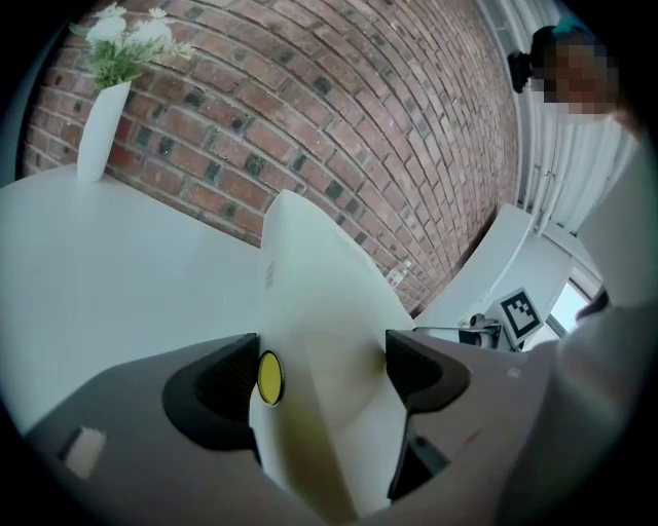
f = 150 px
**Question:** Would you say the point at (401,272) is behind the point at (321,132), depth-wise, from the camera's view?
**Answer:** yes

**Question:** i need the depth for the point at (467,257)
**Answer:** 106.5 centimeters

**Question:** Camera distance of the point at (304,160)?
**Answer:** 31.8 centimeters

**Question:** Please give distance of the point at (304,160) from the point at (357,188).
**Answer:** 16.2 centimeters

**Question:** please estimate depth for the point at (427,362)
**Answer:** 6.2 centimeters

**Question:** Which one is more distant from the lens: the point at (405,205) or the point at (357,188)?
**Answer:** the point at (405,205)

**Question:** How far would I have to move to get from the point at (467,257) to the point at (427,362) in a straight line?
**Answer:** 153.3 centimeters

